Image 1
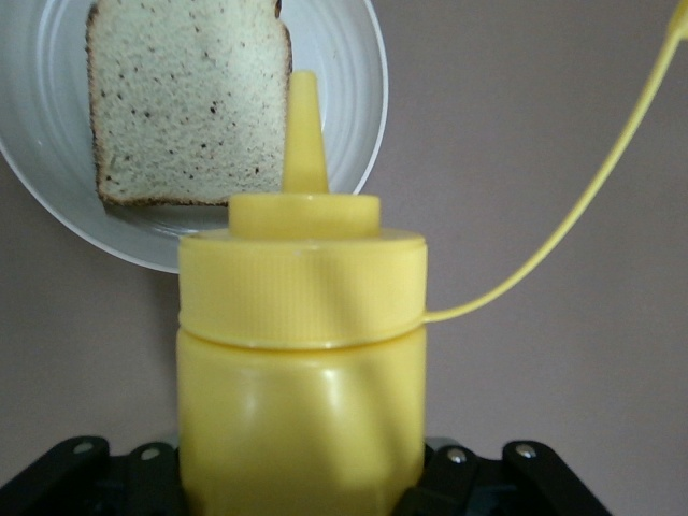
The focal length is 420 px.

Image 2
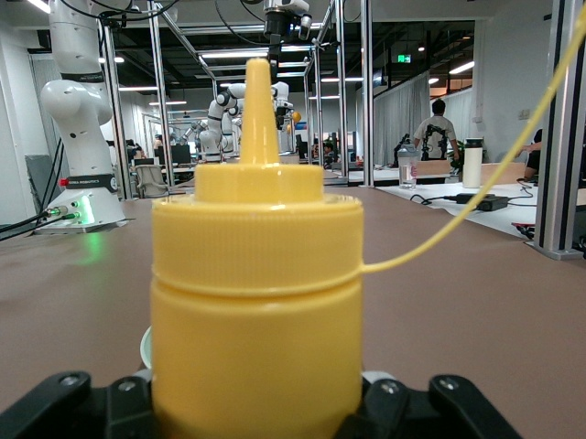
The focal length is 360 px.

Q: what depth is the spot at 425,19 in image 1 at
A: 25.5 cm.
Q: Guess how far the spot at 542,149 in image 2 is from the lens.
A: 56.3 cm.
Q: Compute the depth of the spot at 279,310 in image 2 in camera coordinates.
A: 8.2 cm.
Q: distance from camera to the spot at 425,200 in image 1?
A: 28.1 cm.
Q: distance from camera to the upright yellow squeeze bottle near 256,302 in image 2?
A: 8.1 cm.
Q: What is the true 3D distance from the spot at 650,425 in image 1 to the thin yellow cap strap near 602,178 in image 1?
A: 24.0 cm.
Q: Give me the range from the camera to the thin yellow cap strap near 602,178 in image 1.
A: 30.3 cm.
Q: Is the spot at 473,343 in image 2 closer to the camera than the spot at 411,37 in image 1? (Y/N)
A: N.
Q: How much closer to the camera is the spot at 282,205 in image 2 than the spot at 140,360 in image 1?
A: 17.6 cm.
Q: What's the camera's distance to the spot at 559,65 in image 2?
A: 50.8 cm.
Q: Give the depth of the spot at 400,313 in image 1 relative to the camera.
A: 9.2 cm.
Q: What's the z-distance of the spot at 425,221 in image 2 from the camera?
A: 87.3 cm.
